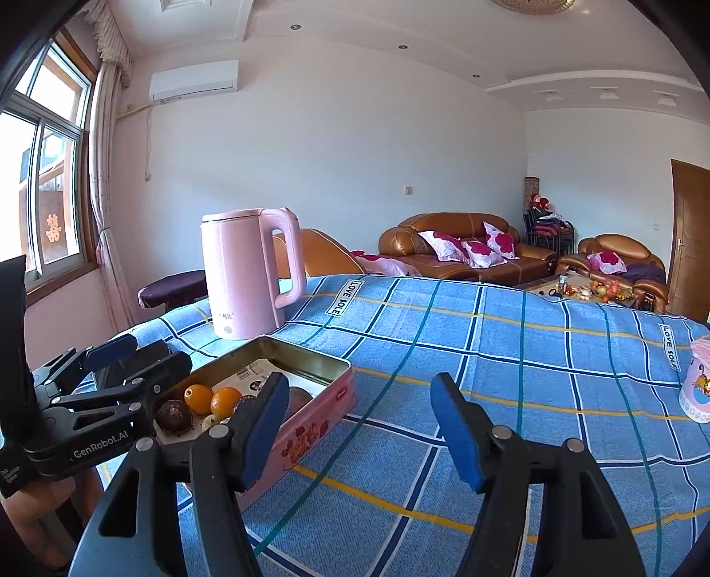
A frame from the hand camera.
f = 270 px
> Work out how far the spot at pixel [464, 250] is from the camera's viewpoint.
Approximately 2.33 meters
> How far is the spot at pixel [220, 103] from where the picture was taken?
Approximately 1.63 meters
> Is the spot at pixel [362, 431] more in the foreground than the spot at pixel [294, 177]?
Yes
> Quick sanity check: the spot at pixel [349, 210] more than 1 meter out from the camera?
Yes
